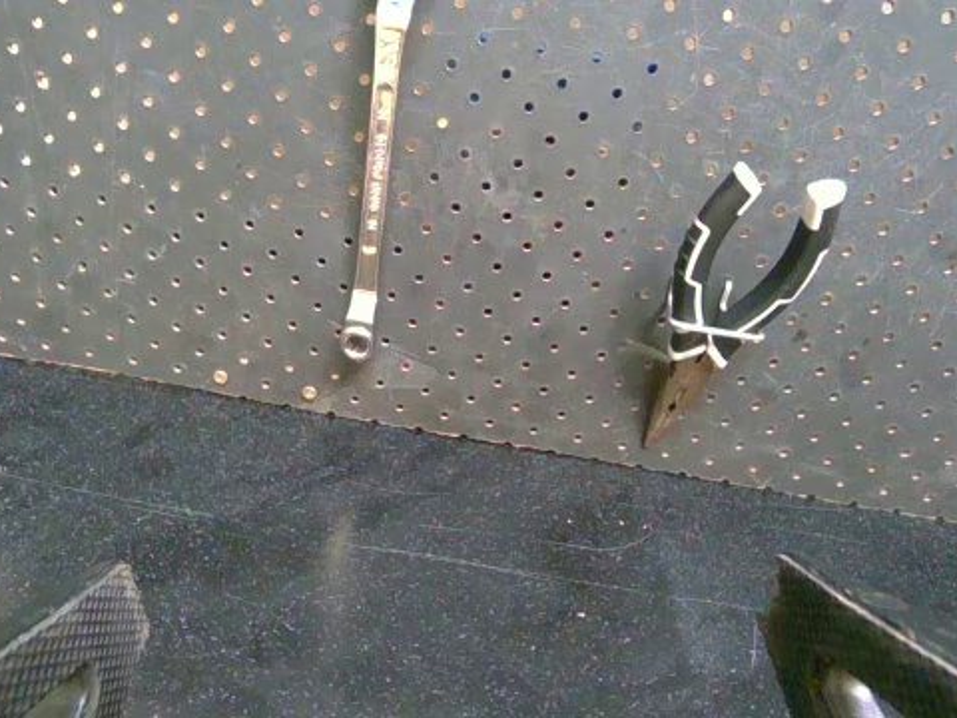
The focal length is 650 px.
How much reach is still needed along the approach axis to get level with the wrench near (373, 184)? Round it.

around 24 cm

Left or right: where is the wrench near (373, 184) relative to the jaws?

left

